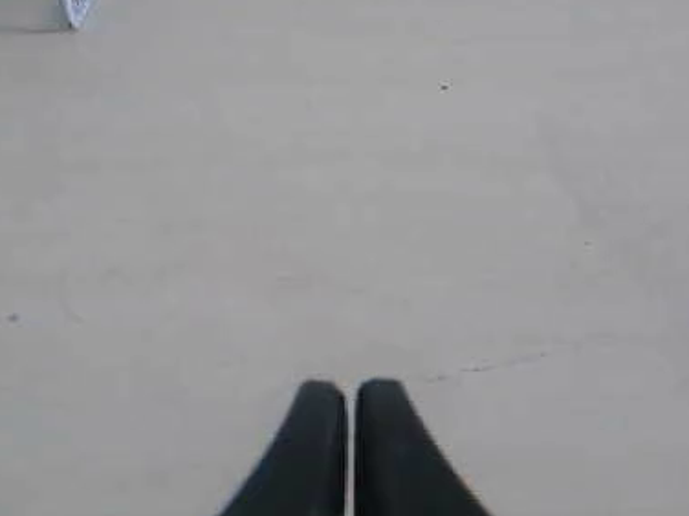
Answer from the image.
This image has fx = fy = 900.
Q: Compute the depth of point 451,202 in camera coordinates. Reply in plain English.
A: Somewhere near 0.436 metres.
Q: How far away does point 651,507 sit from the point where this was shot? Reply in plain English.
A: Looks like 0.305 metres.
Q: depth of point 284,172
Reply in plain English.
A: Somewhere near 0.458 metres.
Q: Which is closest to the camera between point 178,264 and point 312,427? Reply in plain English.
A: Point 312,427 is nearer.
Q: Please compute the straight-line distance between point 284,172 and point 651,507. Reply in plain English.
A: Just about 0.238 metres.
Q: What distance separates point 369,355 from the camera? Reply in plain English.
A: That's 0.361 metres.
Q: Camera-to-point 297,288 range? Reply in plain English.
A: Around 0.392 metres.
Q: How far is point 369,355 to point 178,264? Reply in plain English.
A: Somewhere around 0.102 metres.
